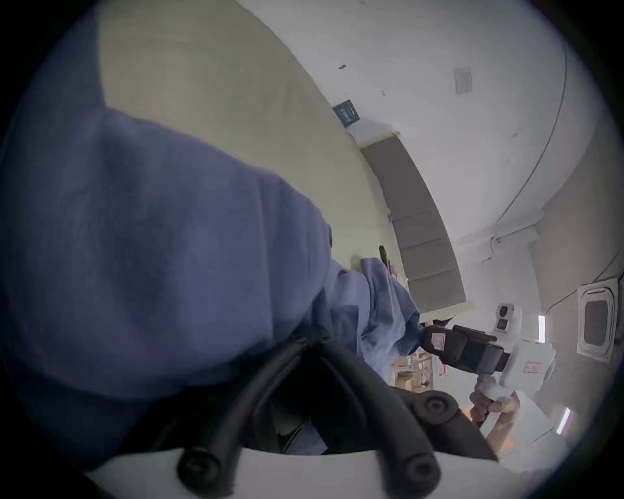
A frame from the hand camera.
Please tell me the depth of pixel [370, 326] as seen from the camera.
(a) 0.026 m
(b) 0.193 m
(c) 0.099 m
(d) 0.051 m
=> b
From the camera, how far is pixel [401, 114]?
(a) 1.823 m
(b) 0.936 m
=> b
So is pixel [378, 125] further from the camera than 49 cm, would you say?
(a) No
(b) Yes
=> b
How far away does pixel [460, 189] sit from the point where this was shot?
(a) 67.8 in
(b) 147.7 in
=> a
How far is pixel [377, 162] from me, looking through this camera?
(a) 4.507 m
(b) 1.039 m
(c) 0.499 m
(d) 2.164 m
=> b
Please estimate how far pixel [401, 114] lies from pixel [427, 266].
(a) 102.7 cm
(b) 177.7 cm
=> a
